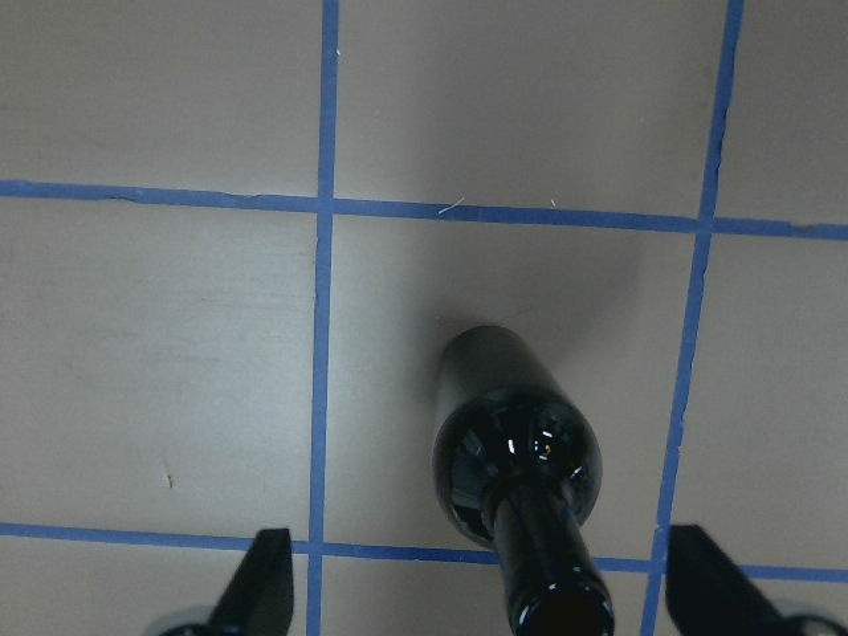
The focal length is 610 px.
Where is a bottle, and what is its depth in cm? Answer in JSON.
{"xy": [517, 456], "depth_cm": 23.7}
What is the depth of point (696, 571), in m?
0.130
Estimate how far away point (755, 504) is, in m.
0.421
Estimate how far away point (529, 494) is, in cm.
21.5
